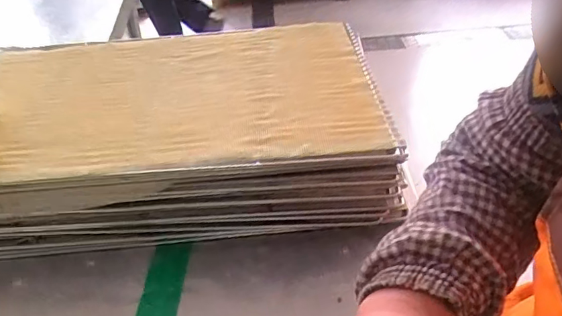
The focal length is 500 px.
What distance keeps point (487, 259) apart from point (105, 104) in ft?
1.760

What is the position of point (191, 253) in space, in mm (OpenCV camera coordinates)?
(-106, 113, 579)

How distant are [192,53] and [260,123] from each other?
0.869 feet

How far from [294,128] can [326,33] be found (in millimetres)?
301

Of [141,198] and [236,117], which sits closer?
[141,198]

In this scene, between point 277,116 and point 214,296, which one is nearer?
point 214,296

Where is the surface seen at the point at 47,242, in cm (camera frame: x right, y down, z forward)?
(-28.2, 10.2, 58.8)

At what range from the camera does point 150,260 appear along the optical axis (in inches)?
22.64

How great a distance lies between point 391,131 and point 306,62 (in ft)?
0.719

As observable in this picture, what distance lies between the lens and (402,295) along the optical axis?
0.897 feet

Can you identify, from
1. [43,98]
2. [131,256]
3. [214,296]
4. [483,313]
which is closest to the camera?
[483,313]

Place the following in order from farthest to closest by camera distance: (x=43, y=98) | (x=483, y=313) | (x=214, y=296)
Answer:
(x=43, y=98) → (x=214, y=296) → (x=483, y=313)

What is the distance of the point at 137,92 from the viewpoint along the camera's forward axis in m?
0.696

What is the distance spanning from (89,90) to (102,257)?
26.1cm

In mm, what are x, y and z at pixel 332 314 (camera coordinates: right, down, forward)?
(52, 157, 492)

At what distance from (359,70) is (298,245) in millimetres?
271

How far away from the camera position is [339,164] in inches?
21.21

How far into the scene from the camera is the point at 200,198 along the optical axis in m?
0.555

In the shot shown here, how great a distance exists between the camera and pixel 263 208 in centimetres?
55.7

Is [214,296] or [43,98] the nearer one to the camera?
[214,296]

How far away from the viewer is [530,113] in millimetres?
318

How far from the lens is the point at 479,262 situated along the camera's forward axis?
0.955 ft

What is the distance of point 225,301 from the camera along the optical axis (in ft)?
1.705
